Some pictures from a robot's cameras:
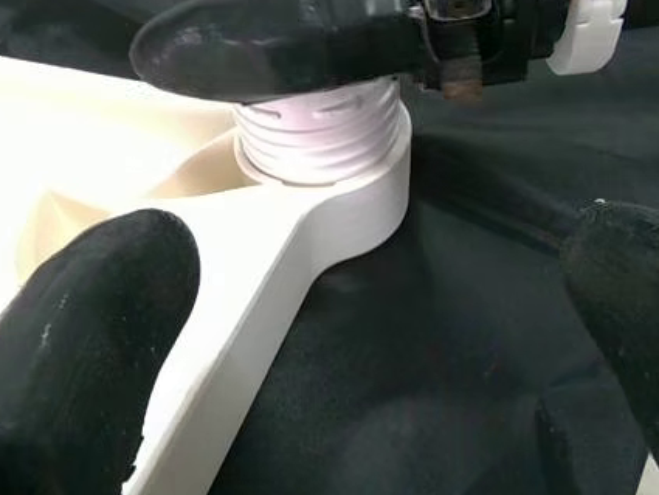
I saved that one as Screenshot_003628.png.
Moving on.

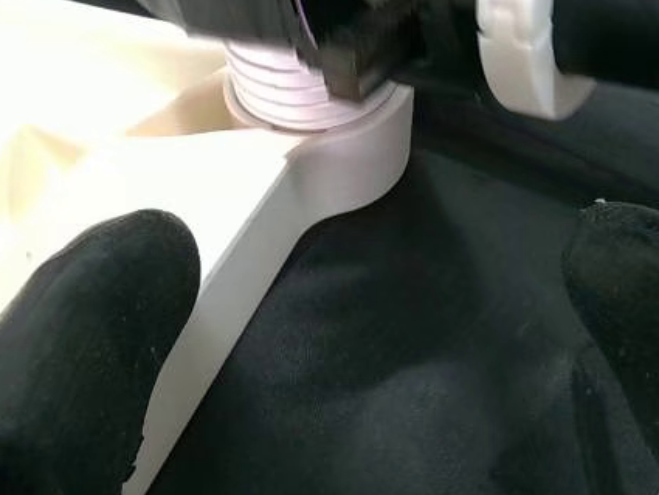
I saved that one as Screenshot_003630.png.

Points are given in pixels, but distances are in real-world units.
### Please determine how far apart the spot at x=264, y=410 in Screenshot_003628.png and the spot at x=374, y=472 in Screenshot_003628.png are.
That's roughly 1.4 inches.

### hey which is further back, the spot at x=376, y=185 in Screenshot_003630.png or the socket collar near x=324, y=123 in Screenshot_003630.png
That's the spot at x=376, y=185 in Screenshot_003630.png.

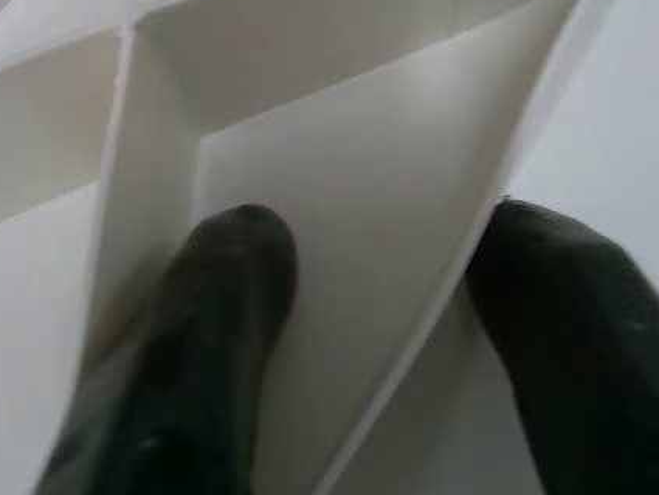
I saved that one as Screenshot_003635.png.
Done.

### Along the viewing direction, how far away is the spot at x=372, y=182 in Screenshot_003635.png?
Estimated at 4.5 inches.

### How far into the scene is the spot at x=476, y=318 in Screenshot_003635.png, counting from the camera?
It's roughly 3.8 inches from the lens.

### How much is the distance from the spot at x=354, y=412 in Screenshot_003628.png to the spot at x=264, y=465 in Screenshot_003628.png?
1.1 inches

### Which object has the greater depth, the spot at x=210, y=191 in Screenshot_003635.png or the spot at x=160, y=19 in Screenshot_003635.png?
The spot at x=210, y=191 in Screenshot_003635.png is the more distant one.

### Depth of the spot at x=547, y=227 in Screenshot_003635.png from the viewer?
The depth is 3.5 inches.

